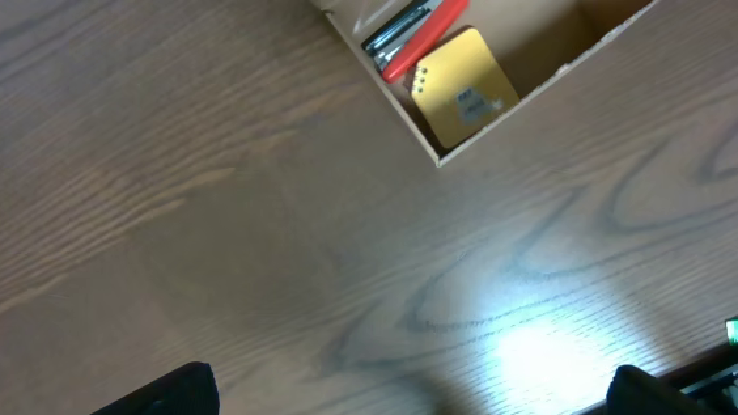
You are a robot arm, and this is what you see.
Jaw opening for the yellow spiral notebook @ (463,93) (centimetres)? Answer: 7.9 cm.
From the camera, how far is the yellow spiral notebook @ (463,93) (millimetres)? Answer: 382 mm.
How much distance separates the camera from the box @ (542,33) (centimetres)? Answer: 38.0 cm.
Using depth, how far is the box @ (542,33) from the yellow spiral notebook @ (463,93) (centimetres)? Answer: 8.9 cm.
